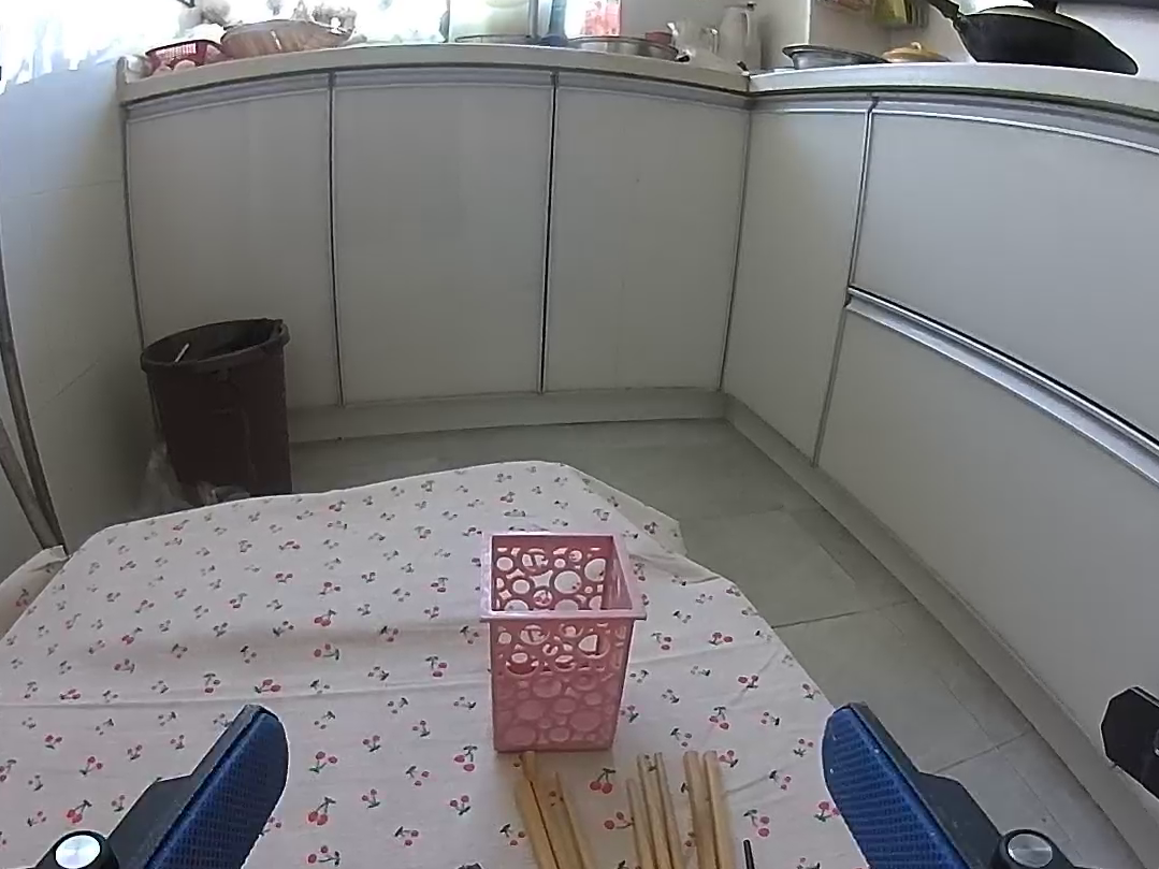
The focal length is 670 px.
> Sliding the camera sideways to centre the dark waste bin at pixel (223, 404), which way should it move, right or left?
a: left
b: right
a
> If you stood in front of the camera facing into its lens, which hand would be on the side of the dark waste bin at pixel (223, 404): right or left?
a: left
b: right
b
